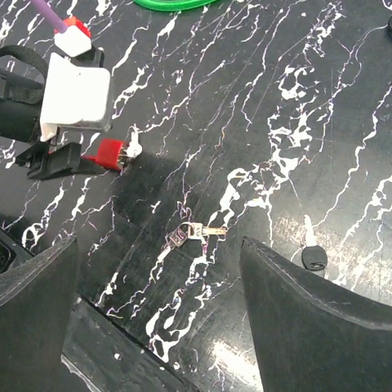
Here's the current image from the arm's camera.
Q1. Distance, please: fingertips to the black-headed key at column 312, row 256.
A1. Around 0.238 meters.

